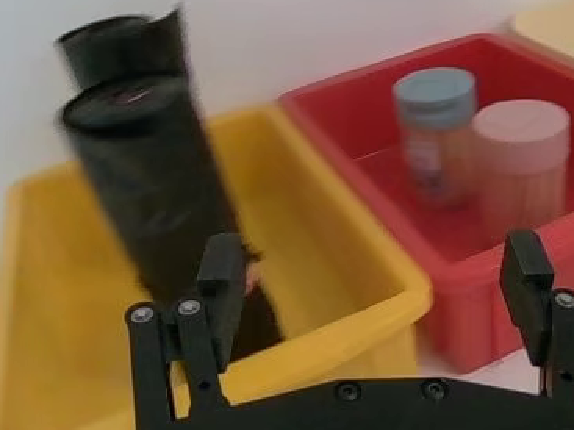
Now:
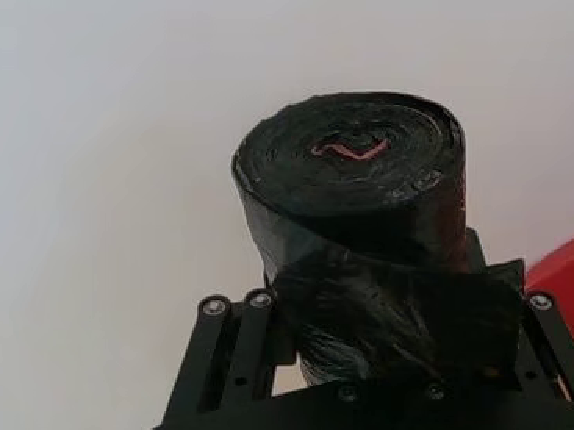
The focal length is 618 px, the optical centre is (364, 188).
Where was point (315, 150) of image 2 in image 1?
moved
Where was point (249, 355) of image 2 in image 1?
on the gripper
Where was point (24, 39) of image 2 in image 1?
out of view
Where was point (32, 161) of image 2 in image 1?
out of view
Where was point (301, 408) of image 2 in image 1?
on the gripper
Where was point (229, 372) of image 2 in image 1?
on the gripper
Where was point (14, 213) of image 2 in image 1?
out of view
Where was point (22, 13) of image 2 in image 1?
out of view
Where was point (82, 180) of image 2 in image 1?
out of view
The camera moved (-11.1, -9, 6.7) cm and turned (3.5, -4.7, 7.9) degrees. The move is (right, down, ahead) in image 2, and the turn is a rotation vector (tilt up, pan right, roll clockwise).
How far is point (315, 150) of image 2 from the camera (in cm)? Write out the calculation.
Same point in image 1: it moved, so can't triangulate
Depth ~ 13.8 cm
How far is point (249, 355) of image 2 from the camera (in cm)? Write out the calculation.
Same point in image 1: it moves with the camera, so can't triangulate
Depth ~ 14.2 cm
